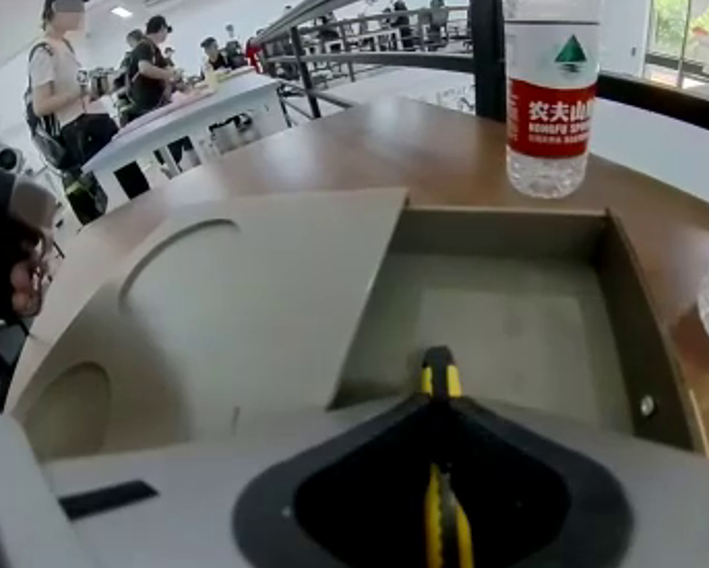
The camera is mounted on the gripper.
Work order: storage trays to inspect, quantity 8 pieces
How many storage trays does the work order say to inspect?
8 pieces
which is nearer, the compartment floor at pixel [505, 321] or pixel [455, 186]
compartment floor at pixel [505, 321]
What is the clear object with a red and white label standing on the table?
A plastic water bottle
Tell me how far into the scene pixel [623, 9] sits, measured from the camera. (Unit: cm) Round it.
286
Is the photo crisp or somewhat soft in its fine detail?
Somewhat soft and blurry
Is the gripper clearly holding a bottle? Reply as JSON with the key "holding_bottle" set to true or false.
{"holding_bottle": false}
